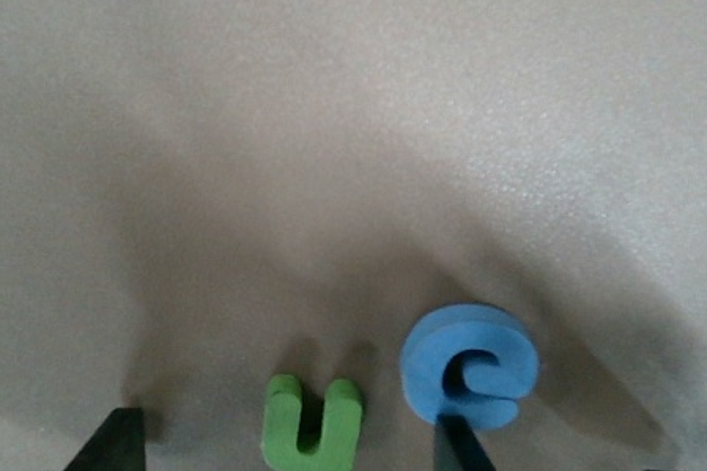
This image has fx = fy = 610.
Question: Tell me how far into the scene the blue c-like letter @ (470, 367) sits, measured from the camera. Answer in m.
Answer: The blue c-like letter @ (470, 367) sits about 0.136 m away.

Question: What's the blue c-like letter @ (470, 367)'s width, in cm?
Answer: Somewhere near 3.0 cm.

